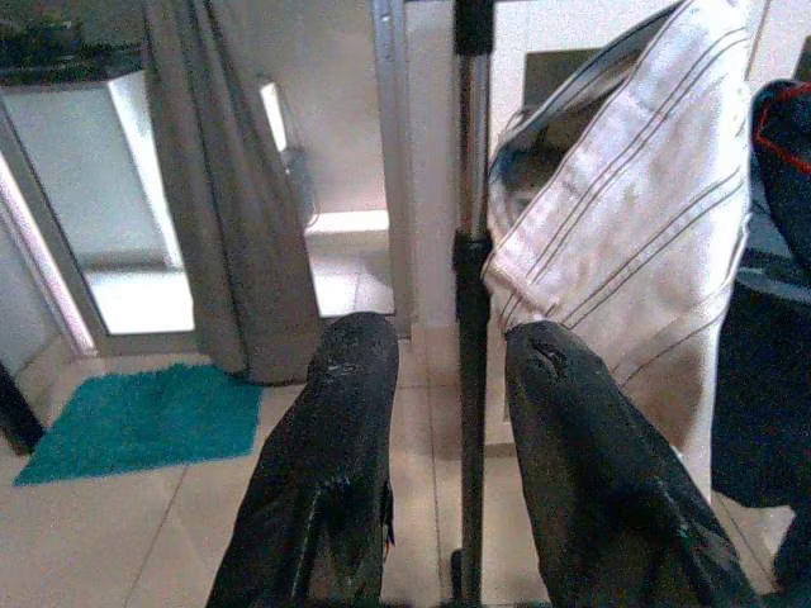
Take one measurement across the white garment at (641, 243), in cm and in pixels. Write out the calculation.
Physical span: about 14.2 cm
Edges: (492, 234), (742, 250)
Apparent span = sqrt((742 - 492)^2 + (250 - 234)^2) = 251 px
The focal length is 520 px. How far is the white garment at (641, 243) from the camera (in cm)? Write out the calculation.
Distance = focal length * physical span / apparent span = 520 * 14.2 / 251 = 29.4 cm
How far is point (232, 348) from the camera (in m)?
1.196
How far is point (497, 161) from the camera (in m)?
0.355
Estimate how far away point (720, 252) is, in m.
0.256
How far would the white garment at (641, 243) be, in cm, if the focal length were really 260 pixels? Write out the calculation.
Distance = focal length * physical span / apparent span = 260 * 14.2 / 251 = 14.7 cm
